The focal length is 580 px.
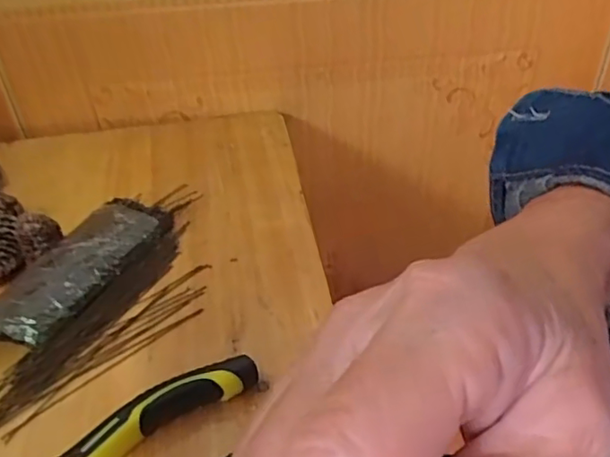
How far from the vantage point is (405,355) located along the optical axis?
11.1 centimetres

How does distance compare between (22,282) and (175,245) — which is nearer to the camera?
(22,282)

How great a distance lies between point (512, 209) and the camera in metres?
0.269

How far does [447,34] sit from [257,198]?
0.626 ft

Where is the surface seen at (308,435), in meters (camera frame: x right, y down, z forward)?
(0.001, 0.038, 0.106)

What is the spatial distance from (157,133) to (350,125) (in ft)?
0.494

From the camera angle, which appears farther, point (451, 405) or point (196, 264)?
point (196, 264)

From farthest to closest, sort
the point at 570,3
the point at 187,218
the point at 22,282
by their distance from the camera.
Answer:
the point at 570,3, the point at 187,218, the point at 22,282

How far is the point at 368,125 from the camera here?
46.7 cm

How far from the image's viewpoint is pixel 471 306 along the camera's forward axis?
0.381ft

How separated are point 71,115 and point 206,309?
0.226 meters

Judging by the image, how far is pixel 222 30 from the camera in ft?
1.341

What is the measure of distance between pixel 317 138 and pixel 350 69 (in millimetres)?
63

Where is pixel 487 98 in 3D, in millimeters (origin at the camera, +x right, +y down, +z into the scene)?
(145, -104, 461)

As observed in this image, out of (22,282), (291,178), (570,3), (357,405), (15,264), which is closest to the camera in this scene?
(357,405)

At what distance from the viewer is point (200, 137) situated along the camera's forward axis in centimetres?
42.4

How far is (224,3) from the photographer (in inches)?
15.54

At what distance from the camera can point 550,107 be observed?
0.892ft

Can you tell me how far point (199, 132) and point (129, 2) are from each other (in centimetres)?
9.9

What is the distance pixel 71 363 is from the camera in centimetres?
26.5

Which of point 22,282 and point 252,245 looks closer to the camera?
point 22,282

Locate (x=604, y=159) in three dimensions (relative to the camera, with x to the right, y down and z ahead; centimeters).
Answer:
(11.9, -2.7, 23.0)

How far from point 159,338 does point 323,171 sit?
0.250 metres
